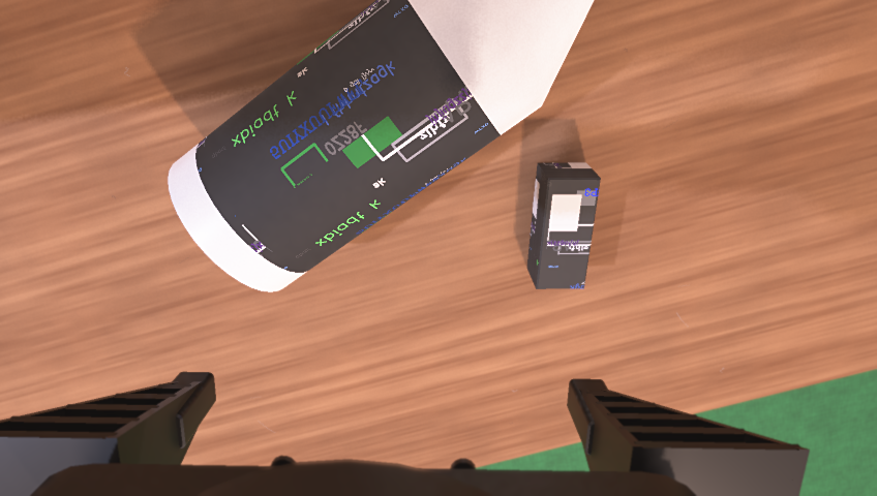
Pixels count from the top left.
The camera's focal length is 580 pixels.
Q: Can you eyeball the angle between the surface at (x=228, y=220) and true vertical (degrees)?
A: 78°
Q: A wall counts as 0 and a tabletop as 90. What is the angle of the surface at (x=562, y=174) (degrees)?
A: 2°
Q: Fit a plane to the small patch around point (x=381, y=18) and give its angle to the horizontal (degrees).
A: 58°
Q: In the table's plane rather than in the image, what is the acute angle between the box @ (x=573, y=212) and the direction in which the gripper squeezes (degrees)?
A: 90°
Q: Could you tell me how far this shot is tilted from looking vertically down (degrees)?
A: 26°
